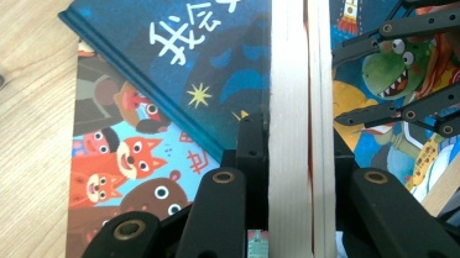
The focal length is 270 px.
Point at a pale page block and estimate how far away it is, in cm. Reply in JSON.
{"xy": [299, 95], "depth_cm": 7.7}
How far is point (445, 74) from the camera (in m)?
0.228
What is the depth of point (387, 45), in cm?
21.7
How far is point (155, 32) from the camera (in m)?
0.183
